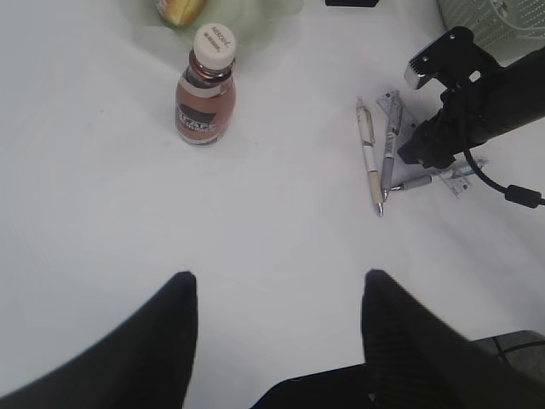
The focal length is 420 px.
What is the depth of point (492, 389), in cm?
6.5
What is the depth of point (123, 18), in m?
0.48
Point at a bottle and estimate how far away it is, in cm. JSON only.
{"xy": [205, 91], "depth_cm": 36.1}
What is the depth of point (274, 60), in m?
0.52
